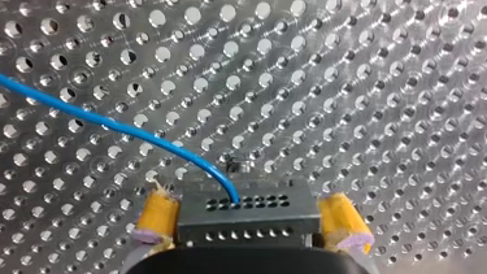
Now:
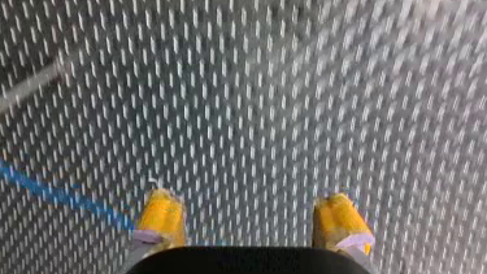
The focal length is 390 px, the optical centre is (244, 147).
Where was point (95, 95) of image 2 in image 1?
out of view
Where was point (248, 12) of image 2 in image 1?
out of view
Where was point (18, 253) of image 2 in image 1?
out of view
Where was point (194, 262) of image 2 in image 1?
on the gripper
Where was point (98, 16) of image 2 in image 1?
out of view
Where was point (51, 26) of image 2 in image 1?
out of view
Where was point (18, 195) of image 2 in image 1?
out of view
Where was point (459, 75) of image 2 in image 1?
out of view
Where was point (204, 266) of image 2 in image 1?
on the gripper
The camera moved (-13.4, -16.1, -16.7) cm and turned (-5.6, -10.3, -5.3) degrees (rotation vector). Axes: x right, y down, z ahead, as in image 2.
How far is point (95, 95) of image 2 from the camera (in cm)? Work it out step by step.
Match in image 1: out of view, so can't triangulate
Depth by eye ≈ 36.7 cm
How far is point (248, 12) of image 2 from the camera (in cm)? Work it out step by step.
Match in image 1: out of view, so can't triangulate
Depth by eye ≈ 30.9 cm
